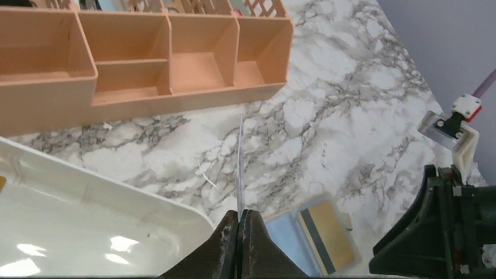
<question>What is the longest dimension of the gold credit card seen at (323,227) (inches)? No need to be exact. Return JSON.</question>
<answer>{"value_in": 3}</answer>
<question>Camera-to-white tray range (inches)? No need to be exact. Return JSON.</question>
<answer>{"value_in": 12}</answer>
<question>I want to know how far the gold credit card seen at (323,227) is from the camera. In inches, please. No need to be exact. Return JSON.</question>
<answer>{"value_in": 17}</answer>
